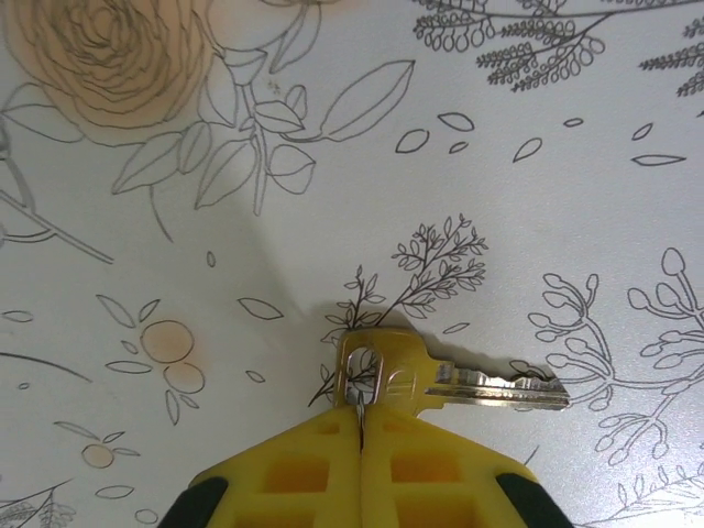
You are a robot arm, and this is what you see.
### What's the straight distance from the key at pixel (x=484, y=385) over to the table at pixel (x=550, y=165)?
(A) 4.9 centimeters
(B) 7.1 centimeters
A

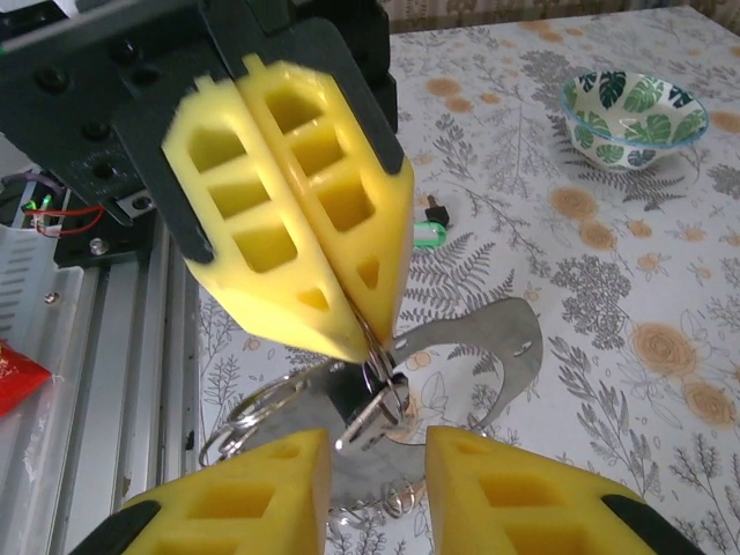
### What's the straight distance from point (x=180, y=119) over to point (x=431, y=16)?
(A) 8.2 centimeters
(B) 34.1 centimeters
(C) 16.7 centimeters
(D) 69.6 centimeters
D

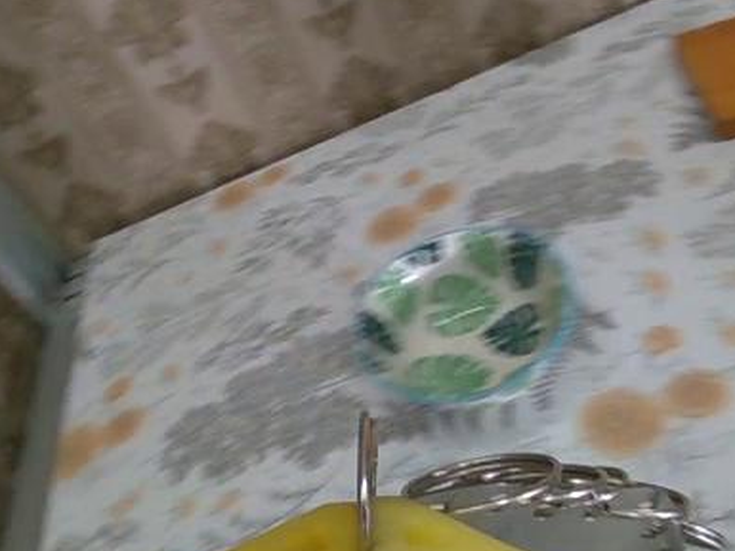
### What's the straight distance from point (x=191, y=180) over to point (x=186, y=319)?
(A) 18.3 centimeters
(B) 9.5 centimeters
A

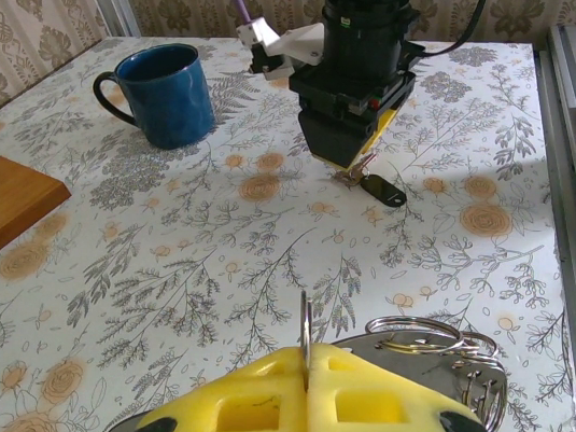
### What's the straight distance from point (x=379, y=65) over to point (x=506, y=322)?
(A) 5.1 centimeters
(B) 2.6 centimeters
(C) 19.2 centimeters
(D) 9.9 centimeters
C

